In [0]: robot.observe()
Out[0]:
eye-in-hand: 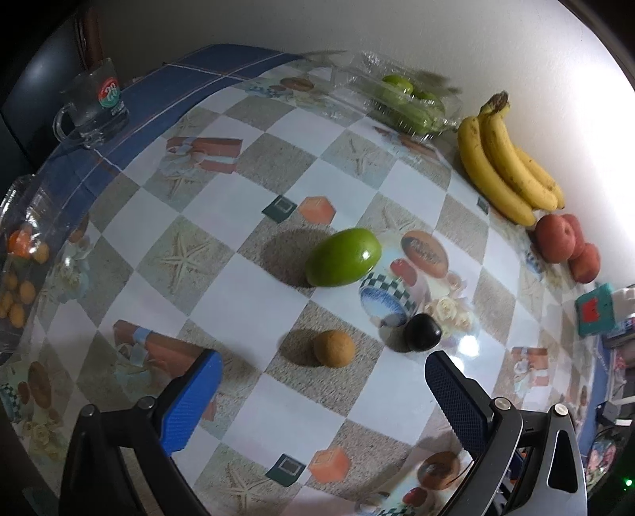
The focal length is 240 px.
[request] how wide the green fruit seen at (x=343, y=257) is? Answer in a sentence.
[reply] I'd say 3.6 centimeters.
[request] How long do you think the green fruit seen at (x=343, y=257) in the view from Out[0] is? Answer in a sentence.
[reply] My estimate is 5.7 centimeters.
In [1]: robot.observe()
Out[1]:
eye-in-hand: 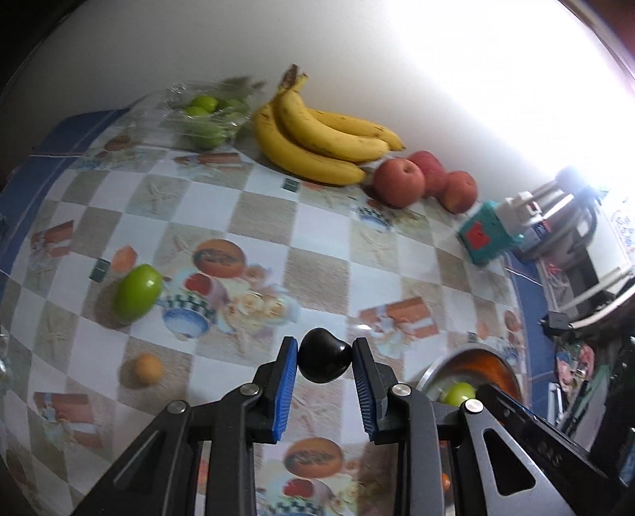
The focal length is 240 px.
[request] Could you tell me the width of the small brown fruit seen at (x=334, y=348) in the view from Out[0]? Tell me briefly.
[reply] 2.8 centimeters or so.
